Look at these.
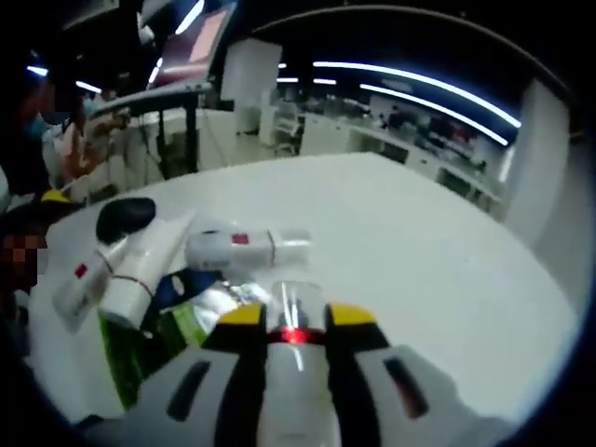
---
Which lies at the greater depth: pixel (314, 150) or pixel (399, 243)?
pixel (314, 150)
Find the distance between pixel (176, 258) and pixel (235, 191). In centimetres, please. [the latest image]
17.1
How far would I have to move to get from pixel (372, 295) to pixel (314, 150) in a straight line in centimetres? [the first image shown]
286.8
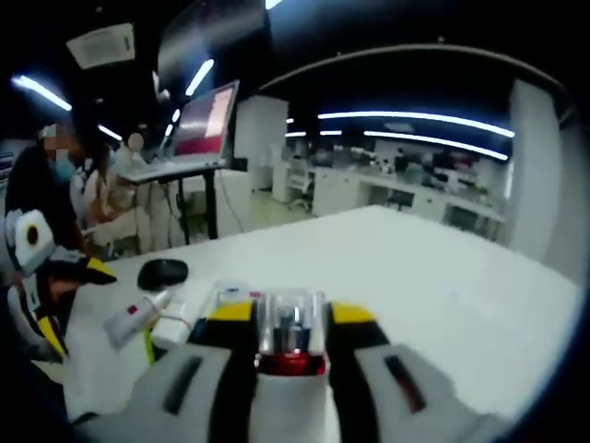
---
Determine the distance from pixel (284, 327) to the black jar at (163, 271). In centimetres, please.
28.3
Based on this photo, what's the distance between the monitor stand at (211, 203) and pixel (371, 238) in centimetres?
58.7
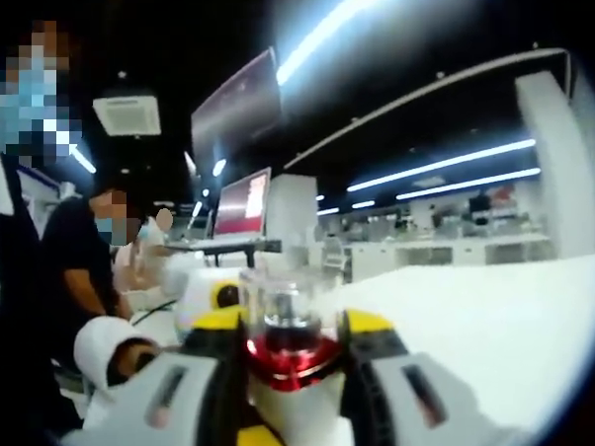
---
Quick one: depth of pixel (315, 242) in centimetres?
421.6
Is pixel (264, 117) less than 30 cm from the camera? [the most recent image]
nope
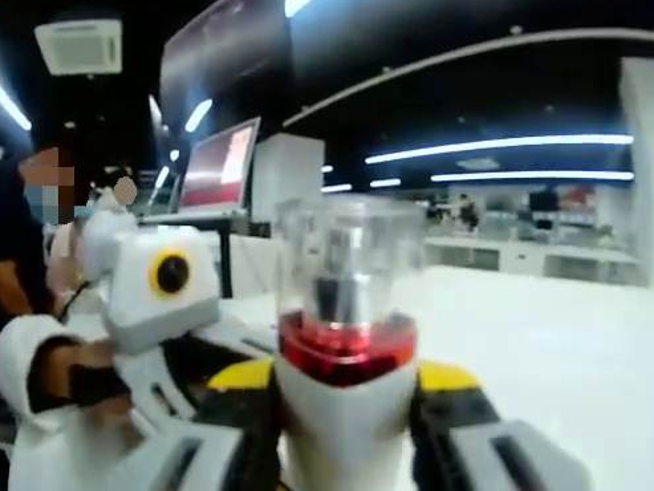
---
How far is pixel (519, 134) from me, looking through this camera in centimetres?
363.4
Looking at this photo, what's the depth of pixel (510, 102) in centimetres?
282.9
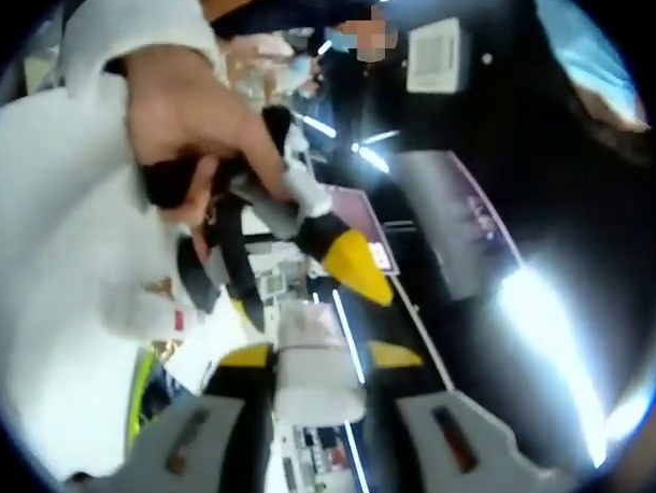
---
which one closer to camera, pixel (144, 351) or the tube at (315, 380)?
tube at (315, 380)
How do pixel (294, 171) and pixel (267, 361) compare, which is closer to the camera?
pixel (267, 361)
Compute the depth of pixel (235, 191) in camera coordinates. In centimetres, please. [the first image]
32.2
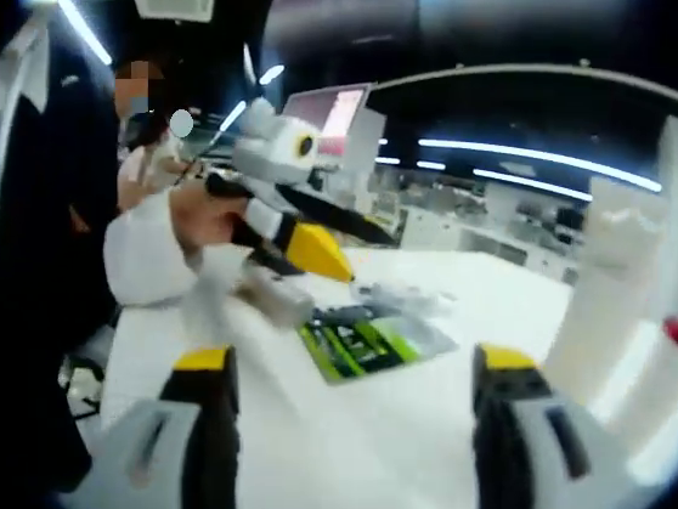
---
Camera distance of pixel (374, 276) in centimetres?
45.3
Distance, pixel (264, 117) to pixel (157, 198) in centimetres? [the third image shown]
541.7
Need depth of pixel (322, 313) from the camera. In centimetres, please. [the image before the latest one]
12.5
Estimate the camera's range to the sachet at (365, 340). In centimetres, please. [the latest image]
24.5
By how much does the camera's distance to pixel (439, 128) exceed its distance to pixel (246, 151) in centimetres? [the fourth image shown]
359.6
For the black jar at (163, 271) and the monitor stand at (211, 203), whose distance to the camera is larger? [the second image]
monitor stand
